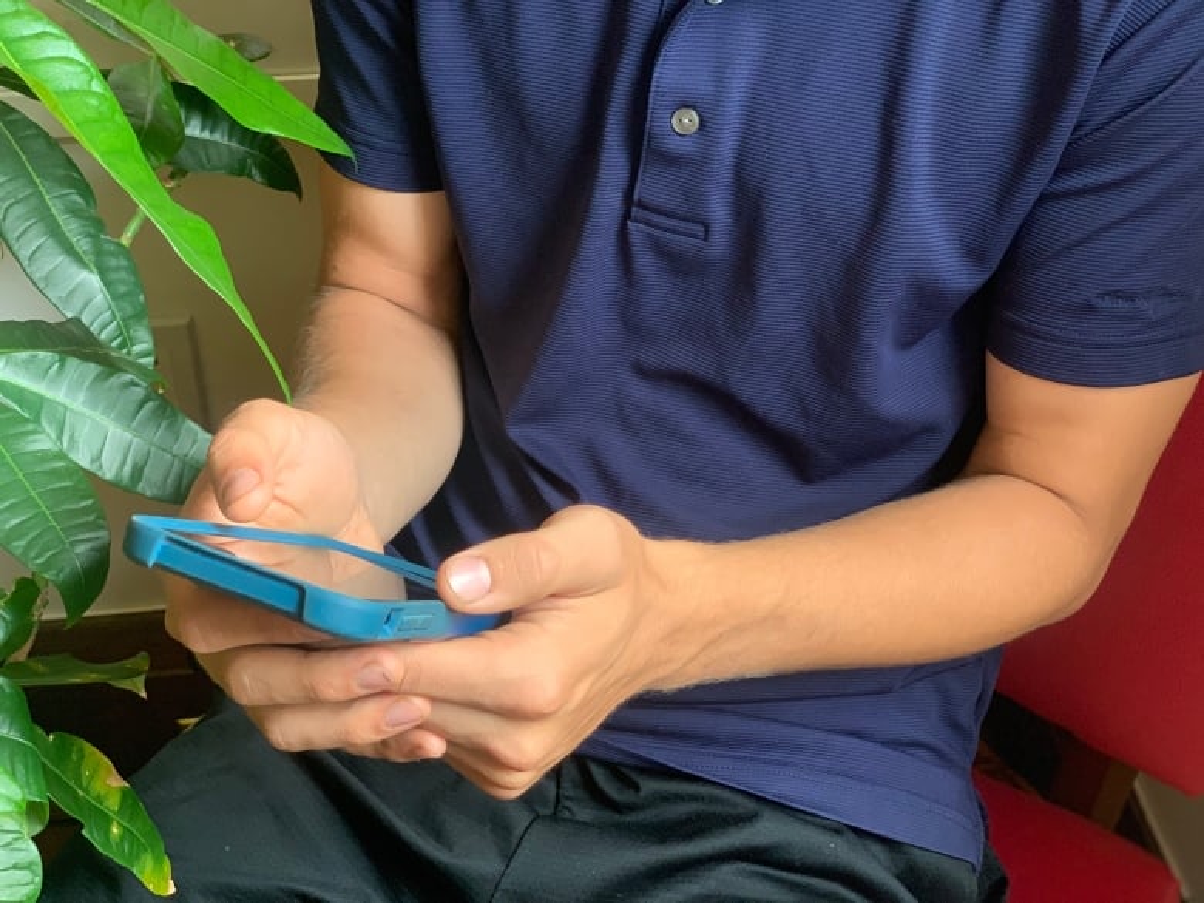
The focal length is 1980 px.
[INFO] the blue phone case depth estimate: 0.62 m
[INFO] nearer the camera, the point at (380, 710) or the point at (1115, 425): The point at (380, 710)
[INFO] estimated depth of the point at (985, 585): 0.89 m
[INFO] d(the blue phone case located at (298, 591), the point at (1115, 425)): 0.41 m
